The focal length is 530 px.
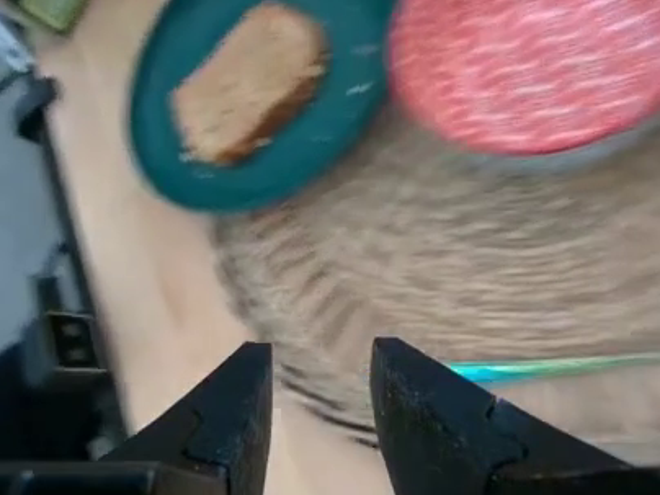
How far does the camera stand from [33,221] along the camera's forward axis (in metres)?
0.44

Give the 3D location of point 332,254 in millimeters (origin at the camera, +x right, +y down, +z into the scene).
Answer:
(0, 4, 302)

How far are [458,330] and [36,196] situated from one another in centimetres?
37.6

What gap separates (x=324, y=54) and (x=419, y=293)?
0.524ft

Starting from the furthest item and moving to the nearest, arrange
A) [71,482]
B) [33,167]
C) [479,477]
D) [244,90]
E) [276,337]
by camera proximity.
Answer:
[33,167] > [244,90] > [276,337] > [479,477] > [71,482]

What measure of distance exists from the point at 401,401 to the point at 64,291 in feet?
1.22

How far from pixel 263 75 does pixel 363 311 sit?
163 mm

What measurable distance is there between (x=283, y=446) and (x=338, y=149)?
0.548 ft

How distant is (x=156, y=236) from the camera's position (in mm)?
367

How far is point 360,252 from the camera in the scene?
0.29 m

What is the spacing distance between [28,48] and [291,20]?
12.45 inches

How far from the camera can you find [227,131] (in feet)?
1.10

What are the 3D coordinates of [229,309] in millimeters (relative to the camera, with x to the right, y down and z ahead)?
(-63, 39, 325)

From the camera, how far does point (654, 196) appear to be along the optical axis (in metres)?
0.25

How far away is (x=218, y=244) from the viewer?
339 mm

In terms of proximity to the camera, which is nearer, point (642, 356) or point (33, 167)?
point (642, 356)

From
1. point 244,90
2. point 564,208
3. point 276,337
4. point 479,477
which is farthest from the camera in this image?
point 244,90

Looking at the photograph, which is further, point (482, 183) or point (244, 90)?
point (244, 90)

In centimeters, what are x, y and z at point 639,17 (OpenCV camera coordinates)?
(11.6, -8.7, 21.4)

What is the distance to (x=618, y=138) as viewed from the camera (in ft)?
0.68

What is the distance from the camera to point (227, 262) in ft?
1.09

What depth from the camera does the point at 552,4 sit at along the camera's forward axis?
0.747 ft

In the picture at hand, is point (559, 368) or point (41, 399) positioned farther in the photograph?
point (41, 399)
